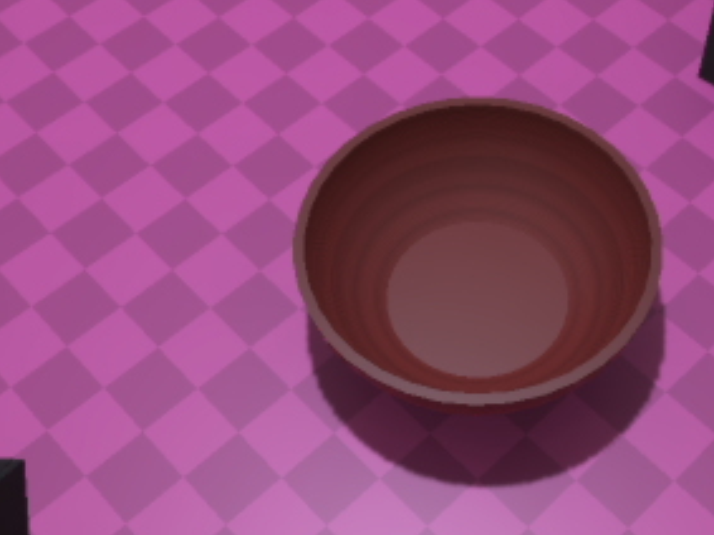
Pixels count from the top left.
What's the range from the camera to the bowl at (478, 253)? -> 35.3 cm
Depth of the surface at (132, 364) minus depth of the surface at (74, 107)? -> -5.5 cm
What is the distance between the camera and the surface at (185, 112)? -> 39.7 cm
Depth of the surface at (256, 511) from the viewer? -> 32.0 cm
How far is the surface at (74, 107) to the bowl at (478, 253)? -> 14.7 cm
